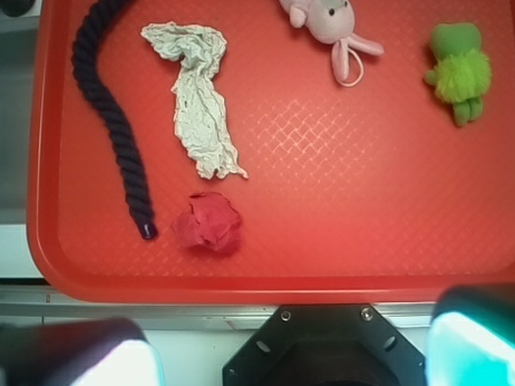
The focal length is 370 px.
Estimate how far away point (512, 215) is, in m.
0.284
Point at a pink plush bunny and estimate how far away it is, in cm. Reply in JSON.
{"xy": [322, 3], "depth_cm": 25.6}
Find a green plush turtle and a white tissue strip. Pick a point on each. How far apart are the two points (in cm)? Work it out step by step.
Green plush turtle: at (457, 71), depth: about 25.9 cm
White tissue strip: at (195, 99), depth: about 26.8 cm
Offset in the image plane: about 19.1 cm
Depth offset = 26.8 - 25.9 = 0.9 cm
Total distance = sqrt(offset in the image plane^2 + depth offset^2) = sqrt(19.1^2 + 0.9^2) = 19.1 cm
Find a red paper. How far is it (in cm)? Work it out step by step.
Position in the image: (207, 221)
Edge pixels: (204, 249), (213, 192)
Apparent size = sqrt((213 - 204)^2 + (249 - 192)^2) = 58 px
True size: about 3.9 cm
Distance = focal length * true size / apparent size = 370 * 3.9 / 58 = 24.9 cm
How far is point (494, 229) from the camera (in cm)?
28.4
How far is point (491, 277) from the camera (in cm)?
27.9
